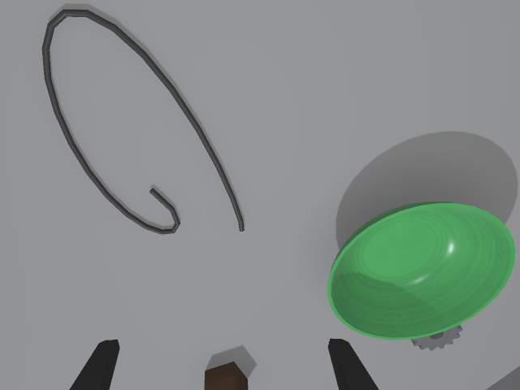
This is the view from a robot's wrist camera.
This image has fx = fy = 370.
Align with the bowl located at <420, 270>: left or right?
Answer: right
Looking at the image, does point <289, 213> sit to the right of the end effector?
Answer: yes
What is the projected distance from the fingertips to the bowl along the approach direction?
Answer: ~0.159 meters
